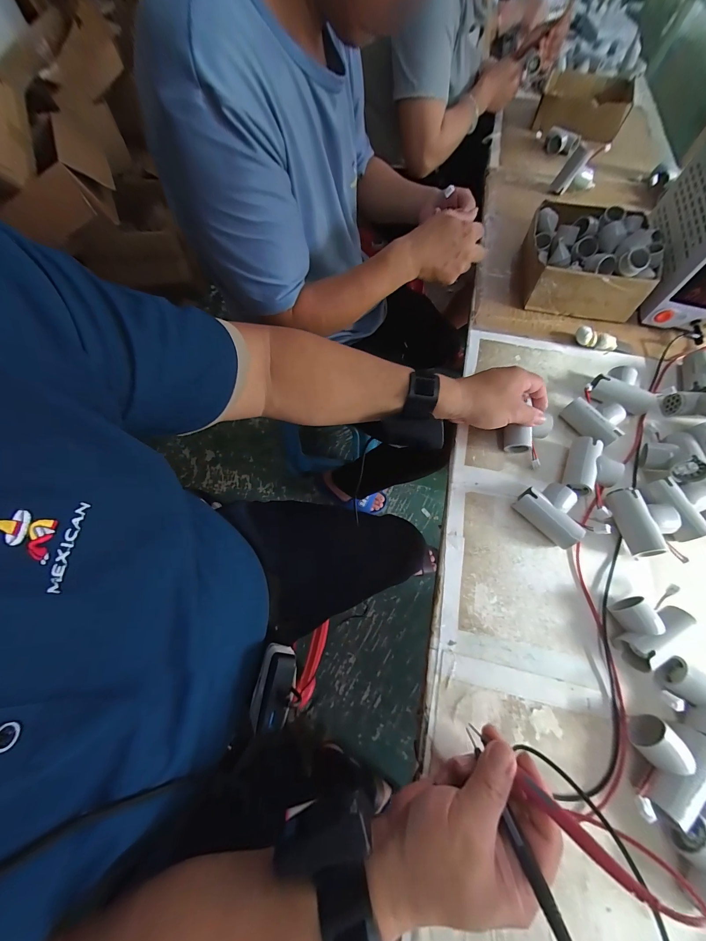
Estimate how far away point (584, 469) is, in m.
0.386
